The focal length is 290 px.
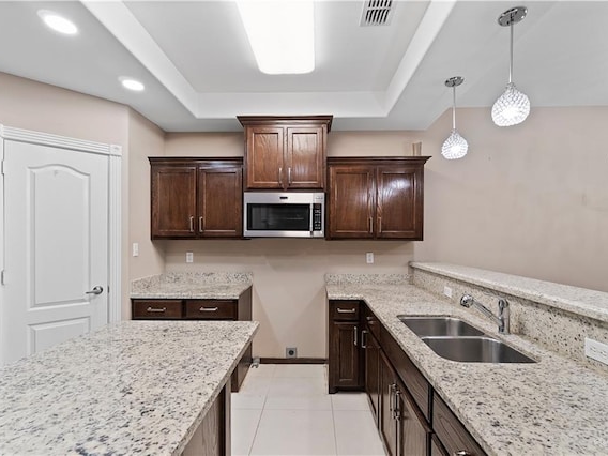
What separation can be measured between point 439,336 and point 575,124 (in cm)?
295

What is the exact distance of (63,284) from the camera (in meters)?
2.36

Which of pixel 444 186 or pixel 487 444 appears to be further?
pixel 444 186

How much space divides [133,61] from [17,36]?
0.57 metres

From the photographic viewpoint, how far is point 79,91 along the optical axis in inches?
94.7

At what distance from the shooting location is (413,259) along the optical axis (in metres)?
3.16

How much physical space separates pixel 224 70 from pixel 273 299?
2.29 metres

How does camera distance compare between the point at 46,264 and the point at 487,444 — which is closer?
the point at 487,444

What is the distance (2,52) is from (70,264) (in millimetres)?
1480

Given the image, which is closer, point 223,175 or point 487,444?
point 487,444

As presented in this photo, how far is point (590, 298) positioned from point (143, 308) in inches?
122

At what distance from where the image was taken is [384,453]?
1901 millimetres

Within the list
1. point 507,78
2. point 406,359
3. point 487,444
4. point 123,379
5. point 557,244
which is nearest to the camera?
point 487,444

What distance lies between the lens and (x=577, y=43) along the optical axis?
203 centimetres

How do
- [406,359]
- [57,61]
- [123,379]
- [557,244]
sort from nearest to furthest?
[123,379] → [406,359] → [57,61] → [557,244]

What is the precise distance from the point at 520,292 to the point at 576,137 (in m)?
2.69

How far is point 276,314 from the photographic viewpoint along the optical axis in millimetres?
3253

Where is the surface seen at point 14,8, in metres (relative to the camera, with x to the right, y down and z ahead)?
(-1.47, -1.12, 1.53)

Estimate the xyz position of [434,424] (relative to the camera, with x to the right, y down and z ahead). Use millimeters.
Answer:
(495, 746, 1093)

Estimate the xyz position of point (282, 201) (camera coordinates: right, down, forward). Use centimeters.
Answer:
(-21, -25, 280)

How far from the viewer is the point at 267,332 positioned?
3.25 metres

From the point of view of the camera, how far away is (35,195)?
2236 mm

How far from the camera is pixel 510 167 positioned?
3066 mm
